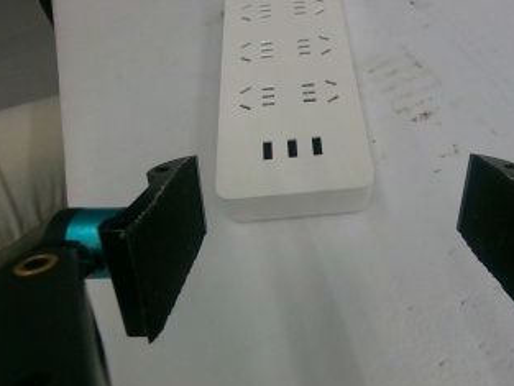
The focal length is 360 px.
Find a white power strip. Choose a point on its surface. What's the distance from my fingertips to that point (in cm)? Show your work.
Where the fingertips would meet: pixel (331, 217), depth ≈ 11.2 cm
White power strip: pixel (294, 170), depth ≈ 19.2 cm
Ahead = object depth − fingertip depth = 19.2 − 11.2 = 8.0 cm
Right of the fingertips ≈ -1.3 cm
Down from the fingertips ≈ -2.1 cm
Distance = √(ahead² + right² + down²) = √(8.0² + (-1.3)² + (-2.1)²) = 8.4 cm
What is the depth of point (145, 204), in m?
0.081
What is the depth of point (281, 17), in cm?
25.6
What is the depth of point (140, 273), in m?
0.075
